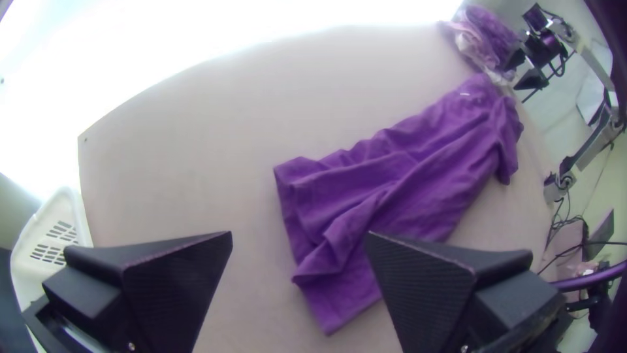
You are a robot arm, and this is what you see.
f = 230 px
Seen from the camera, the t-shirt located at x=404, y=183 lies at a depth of 24.3 centimeters.
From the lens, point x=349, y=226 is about 21.0 centimeters away.
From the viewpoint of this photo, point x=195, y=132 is 27.7 centimeters away.
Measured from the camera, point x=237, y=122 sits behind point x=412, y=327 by 22.7 centimeters.
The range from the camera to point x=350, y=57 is 36.9 centimeters.
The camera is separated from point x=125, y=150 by 25.4 centimeters.
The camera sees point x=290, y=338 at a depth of 20.5 centimeters.
